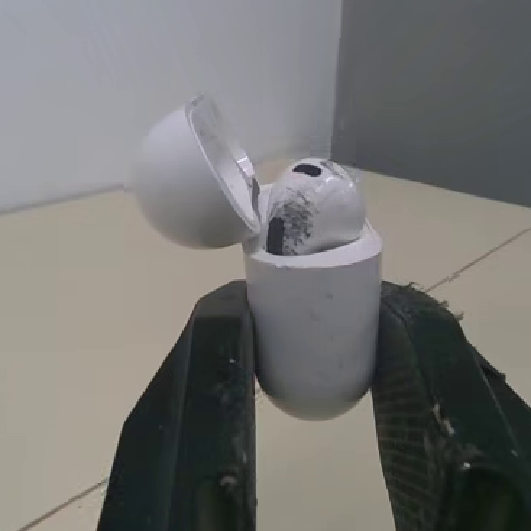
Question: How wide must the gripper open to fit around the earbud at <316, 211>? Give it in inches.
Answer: 0.5 inches

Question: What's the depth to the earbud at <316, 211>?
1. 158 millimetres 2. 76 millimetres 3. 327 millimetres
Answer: 2. 76 millimetres

